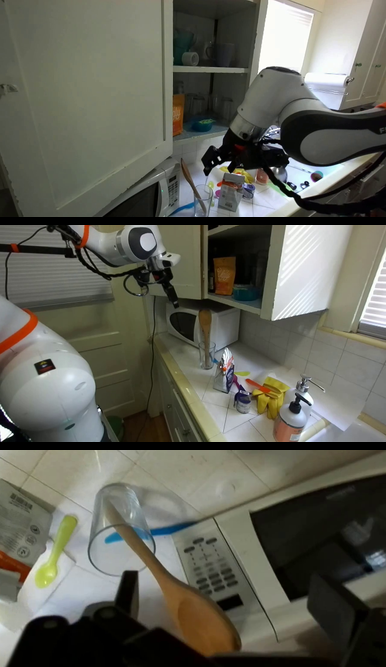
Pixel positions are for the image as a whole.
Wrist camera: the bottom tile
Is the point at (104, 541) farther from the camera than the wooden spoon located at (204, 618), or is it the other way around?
point at (104, 541)

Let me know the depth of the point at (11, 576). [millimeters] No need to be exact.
370

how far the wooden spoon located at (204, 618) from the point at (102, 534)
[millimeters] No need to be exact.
189

